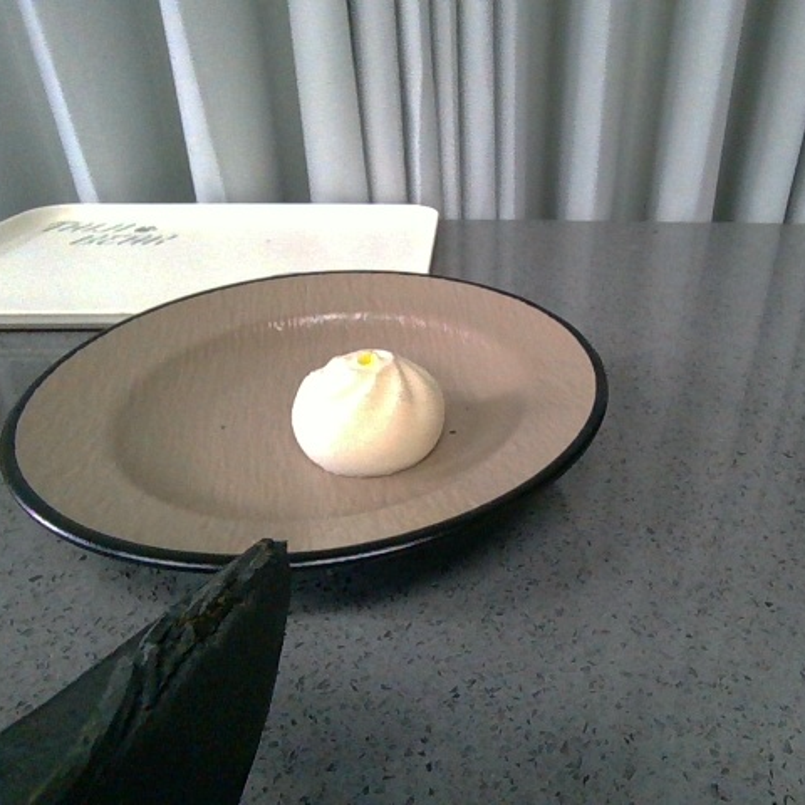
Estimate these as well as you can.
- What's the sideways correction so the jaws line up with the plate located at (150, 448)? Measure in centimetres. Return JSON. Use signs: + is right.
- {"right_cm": -13.9}
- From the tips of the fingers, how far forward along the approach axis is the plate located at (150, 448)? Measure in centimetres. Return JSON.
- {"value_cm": 13.6}
